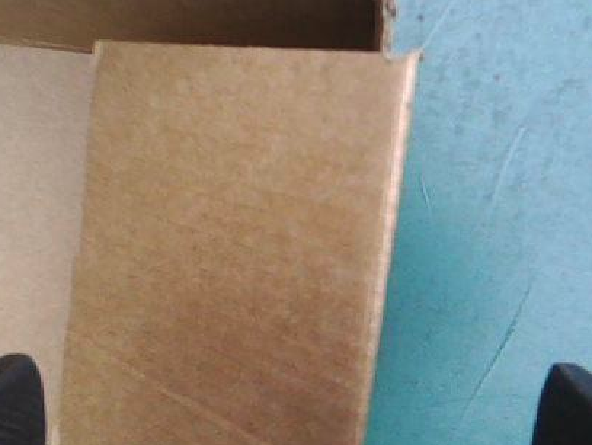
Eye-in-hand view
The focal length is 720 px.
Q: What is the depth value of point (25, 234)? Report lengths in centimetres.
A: 25.6cm.
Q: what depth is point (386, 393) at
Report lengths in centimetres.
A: 24.9cm.
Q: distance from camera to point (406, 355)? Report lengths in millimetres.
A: 248mm.
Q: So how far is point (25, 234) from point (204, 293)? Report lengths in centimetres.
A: 12.1cm.
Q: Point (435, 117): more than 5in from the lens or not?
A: Yep.
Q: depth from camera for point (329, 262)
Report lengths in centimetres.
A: 14.1cm.
